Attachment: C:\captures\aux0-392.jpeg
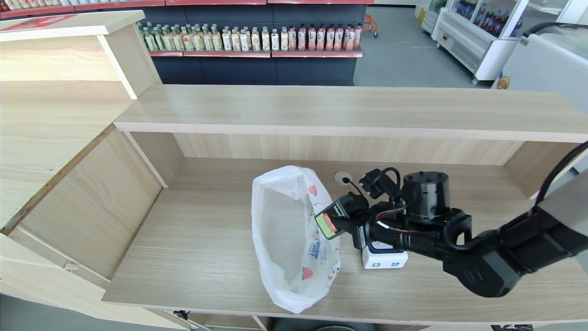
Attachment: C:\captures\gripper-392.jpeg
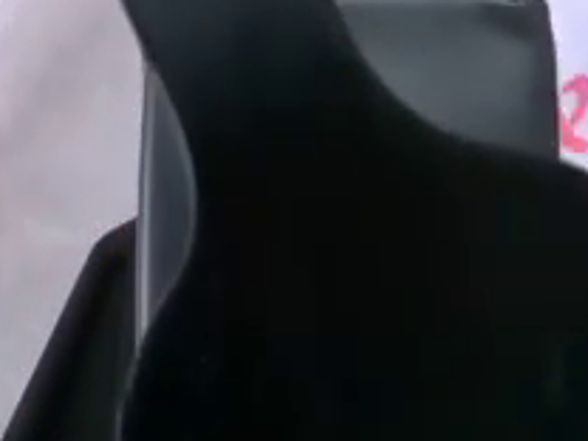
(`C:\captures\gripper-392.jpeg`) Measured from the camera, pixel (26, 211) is 30.1cm away.
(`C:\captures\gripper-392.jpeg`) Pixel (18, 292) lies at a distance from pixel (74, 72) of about 7.7cm.
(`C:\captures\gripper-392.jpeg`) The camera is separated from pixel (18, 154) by 30.7cm.
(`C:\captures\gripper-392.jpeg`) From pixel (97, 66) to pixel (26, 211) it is 5.4cm.
